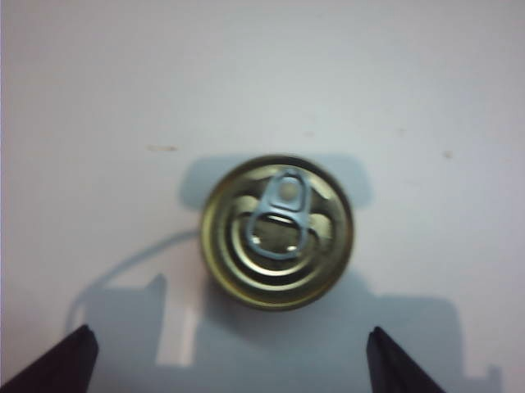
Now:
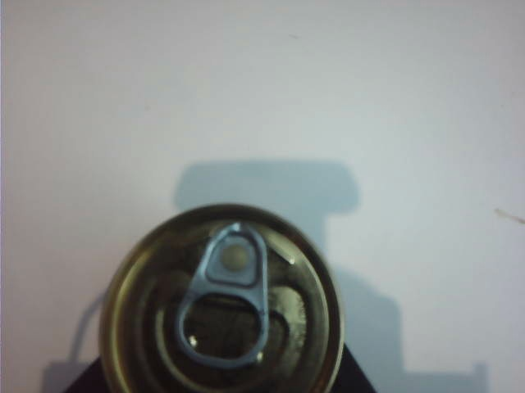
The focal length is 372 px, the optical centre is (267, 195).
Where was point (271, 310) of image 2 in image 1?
moved
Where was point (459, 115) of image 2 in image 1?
[102, 78]
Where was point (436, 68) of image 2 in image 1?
[76, 44]
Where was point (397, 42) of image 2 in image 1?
[39, 33]
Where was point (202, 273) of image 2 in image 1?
moved
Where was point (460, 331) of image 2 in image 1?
[134, 269]
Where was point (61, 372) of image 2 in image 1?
out of view
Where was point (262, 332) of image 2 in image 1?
moved
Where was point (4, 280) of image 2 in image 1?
out of view
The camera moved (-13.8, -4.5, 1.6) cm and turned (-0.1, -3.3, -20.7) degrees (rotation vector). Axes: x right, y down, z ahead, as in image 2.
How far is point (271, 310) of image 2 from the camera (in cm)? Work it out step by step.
Match in image 1: it moved, so can't triangulate
Depth ≈ 8.3 cm
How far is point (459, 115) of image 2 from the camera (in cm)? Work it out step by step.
Match in image 1: (102, 78)
Lens distortion: small
Corrected for the turn = (102, 78) rotated by (0.1, 3.3, 20.7) degrees = (177, 34)
Shift in x = 177 - 459 = -282 px
Pixels from centre = 177 - 267 = -90 px
Depth = (focal length · move right - pixels from centre · move ahead) / shift = (372 · (-13.8) - (-90) · 1.6) / (-282) = (-5133.6 - (-144)) / (-282) = -4989.6 / (-282) = 17.7 cm
